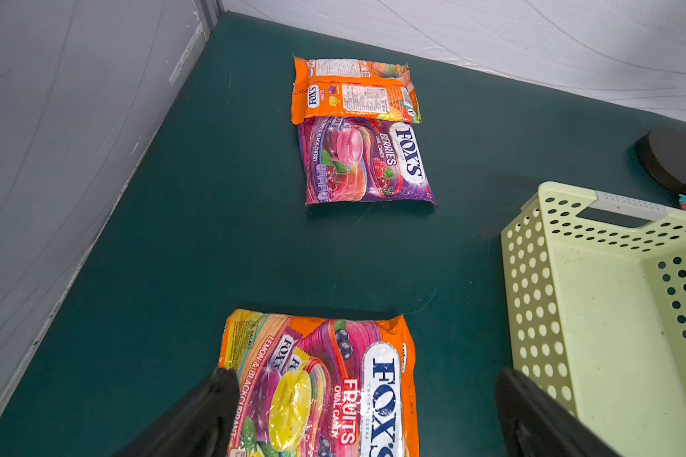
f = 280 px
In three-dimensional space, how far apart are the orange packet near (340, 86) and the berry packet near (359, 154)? 105 mm
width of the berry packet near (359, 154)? 141 mm
